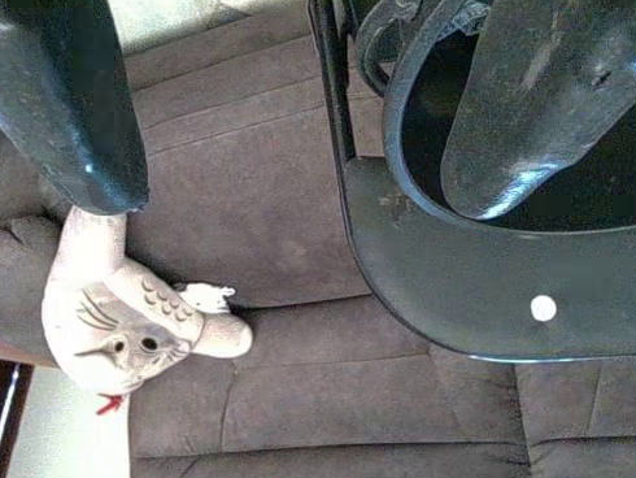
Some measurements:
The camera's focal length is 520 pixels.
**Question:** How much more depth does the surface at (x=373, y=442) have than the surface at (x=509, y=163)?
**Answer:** 662mm, approximately.

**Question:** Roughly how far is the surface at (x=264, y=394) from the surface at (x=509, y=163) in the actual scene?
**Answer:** Around 752mm, point to point.

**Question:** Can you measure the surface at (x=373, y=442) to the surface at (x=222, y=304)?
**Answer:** About 292mm.

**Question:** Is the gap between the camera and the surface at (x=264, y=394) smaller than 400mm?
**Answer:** no

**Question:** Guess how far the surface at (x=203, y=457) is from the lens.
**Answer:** 805mm.

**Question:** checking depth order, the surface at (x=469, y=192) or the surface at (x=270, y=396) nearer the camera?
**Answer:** Looks like the surface at (x=469, y=192).

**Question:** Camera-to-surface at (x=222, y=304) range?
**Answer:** The depth is 754mm.

